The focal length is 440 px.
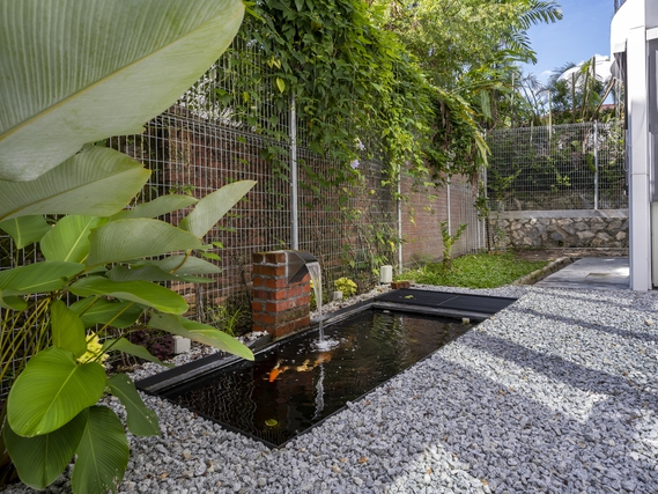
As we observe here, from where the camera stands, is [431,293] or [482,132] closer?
[431,293]

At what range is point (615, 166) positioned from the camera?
920cm

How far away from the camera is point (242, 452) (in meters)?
1.60

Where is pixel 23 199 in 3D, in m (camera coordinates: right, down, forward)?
(-0.54, -0.08, 0.78)

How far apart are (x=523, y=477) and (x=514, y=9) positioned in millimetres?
10822

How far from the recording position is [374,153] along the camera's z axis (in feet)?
17.6

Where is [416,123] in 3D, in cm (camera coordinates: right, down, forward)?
(116, -163, 585)

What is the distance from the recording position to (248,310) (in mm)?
3529

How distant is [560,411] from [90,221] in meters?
2.01

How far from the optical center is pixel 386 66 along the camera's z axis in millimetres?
4823

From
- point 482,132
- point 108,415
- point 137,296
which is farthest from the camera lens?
point 482,132

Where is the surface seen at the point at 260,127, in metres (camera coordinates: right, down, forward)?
(-0.54, -0.95, 3.52)

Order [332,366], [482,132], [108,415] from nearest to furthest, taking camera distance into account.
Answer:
[108,415]
[332,366]
[482,132]

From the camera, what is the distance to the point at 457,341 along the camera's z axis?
120 inches

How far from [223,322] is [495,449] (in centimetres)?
219

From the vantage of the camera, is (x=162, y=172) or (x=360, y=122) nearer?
(x=162, y=172)

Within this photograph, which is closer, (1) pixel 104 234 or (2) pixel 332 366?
(1) pixel 104 234

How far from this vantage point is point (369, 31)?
4.53 metres

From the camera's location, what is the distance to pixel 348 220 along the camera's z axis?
16.0 ft

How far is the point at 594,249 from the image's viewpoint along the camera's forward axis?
1026 centimetres

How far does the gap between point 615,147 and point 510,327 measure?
26.0 feet

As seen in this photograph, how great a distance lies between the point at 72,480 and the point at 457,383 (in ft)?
5.75

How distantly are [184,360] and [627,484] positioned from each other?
2275mm
